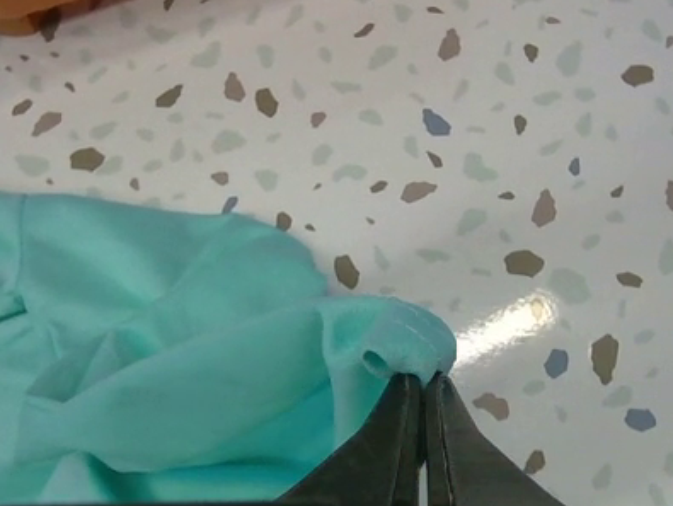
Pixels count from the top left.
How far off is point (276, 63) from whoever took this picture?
16.9 in
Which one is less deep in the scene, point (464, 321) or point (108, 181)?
Point (464, 321)
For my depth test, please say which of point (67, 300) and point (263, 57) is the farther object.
Point (263, 57)
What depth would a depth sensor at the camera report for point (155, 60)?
17.5 in
